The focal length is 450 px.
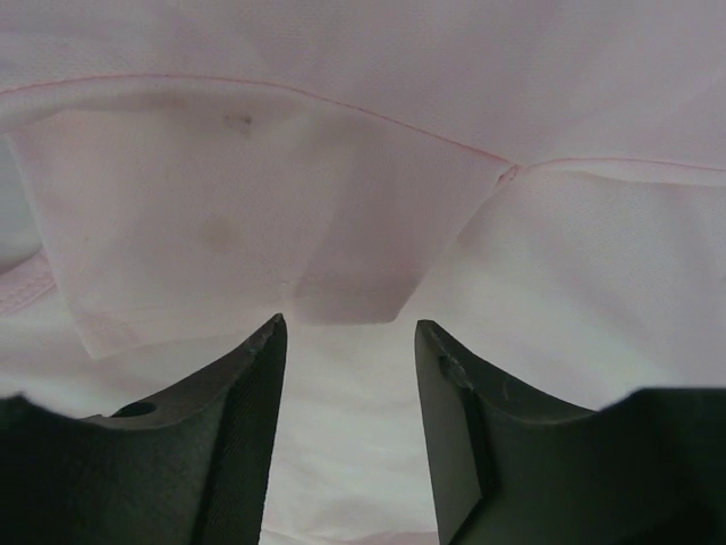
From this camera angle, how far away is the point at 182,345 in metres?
0.19

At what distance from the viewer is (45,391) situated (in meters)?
0.20

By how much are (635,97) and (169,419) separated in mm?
162

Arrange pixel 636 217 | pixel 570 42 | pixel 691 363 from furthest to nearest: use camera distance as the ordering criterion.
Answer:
pixel 691 363 → pixel 636 217 → pixel 570 42

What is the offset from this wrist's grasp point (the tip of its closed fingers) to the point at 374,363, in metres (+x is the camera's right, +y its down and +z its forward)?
(0.008, 0.020, 0.043)

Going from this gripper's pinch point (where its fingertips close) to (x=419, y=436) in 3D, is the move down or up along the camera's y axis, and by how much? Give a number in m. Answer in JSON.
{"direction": "down", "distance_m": 0.058}

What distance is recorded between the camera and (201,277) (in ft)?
0.56

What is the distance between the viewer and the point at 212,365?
0.335 ft

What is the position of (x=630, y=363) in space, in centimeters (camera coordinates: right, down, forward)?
(11.5, 3.8, 19.1)

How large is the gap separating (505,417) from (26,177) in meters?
0.17

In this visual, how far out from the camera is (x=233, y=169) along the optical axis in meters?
0.15

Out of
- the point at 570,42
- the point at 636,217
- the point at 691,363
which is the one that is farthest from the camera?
the point at 691,363

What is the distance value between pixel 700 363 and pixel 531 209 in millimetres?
109

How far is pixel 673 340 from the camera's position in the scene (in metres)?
0.19

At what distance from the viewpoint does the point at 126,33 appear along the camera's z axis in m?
0.14

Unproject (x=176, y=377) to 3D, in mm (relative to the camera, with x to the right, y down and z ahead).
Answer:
(-83, 45, 195)

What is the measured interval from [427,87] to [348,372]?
118mm

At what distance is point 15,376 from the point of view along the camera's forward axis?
0.19 meters

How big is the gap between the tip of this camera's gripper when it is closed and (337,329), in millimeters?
36

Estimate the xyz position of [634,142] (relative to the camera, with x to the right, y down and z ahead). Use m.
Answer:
(0.092, -0.045, 0.150)

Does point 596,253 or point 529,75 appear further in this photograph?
point 596,253

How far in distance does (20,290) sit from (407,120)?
16.3 cm

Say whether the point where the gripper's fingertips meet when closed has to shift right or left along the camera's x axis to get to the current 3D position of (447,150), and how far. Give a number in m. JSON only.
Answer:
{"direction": "right", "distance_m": 0.032}

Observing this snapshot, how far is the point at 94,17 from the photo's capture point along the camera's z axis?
0.437ft

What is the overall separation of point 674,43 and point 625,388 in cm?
13.8

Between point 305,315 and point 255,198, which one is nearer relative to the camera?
point 255,198

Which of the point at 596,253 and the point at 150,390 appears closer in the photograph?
the point at 596,253
